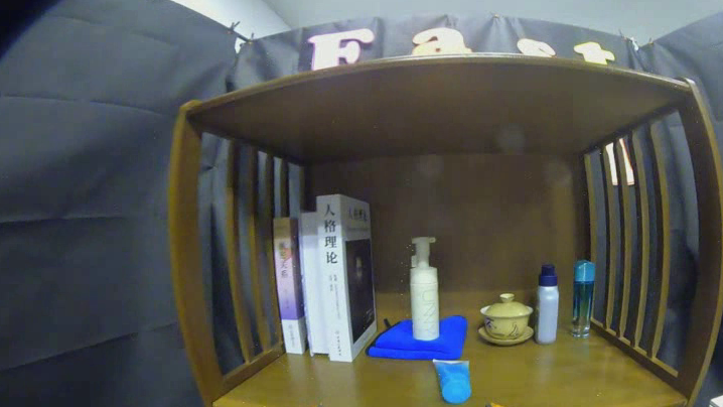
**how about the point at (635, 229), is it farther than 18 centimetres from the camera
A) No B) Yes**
B

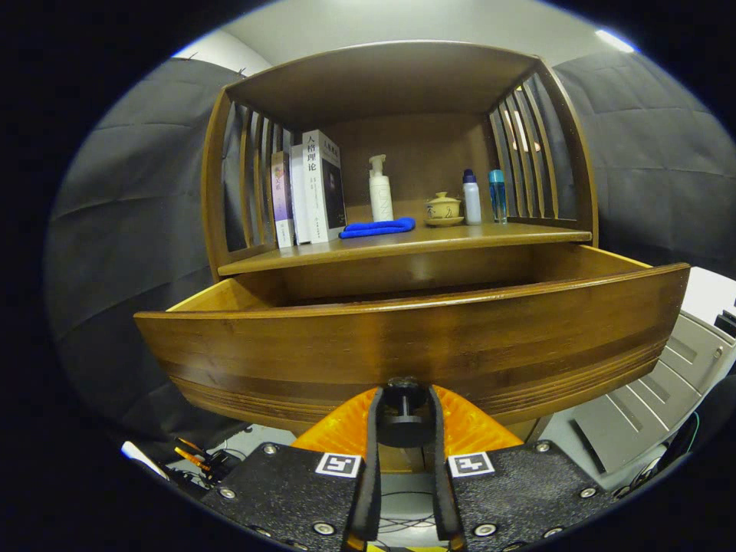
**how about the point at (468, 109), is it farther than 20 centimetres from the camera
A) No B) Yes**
B

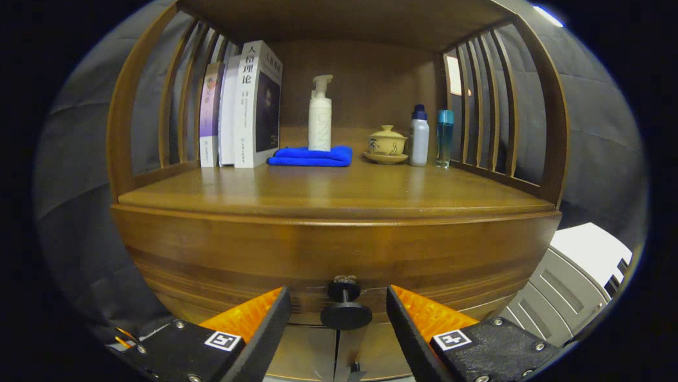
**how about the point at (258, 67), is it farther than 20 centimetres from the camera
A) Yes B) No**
A

